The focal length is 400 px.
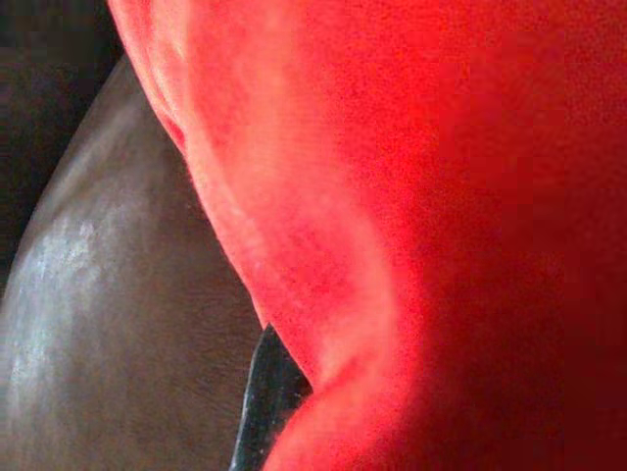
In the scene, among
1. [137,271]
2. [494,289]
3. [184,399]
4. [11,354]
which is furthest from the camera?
[11,354]

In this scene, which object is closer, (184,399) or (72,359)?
(184,399)

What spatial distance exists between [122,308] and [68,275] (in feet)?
0.267

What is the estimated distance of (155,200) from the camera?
9.39 inches

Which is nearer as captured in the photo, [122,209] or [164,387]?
[164,387]

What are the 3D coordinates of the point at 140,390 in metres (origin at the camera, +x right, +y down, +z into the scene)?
(-0.096, 0.082, 0.211)

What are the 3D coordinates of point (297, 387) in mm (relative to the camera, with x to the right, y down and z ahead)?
(-4, 25, 66)

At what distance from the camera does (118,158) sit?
0.913 ft

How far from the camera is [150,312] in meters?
0.216

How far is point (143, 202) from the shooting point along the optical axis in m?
0.243

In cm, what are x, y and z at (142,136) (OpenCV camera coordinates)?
(-12.1, -6.7, 26.8)

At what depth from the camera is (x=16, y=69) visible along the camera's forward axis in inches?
16.48

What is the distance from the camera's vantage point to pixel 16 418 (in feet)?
0.908

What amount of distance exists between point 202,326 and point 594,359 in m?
0.178

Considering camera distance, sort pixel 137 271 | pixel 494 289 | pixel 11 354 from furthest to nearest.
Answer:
pixel 11 354, pixel 137 271, pixel 494 289

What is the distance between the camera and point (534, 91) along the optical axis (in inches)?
2.27

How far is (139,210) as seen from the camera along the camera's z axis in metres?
0.244

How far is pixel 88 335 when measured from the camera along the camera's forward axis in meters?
0.243

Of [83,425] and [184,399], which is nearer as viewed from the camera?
[184,399]

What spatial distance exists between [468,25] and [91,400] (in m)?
0.265

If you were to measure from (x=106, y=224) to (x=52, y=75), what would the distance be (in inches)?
10.90

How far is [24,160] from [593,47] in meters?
0.561

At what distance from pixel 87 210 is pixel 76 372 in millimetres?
111
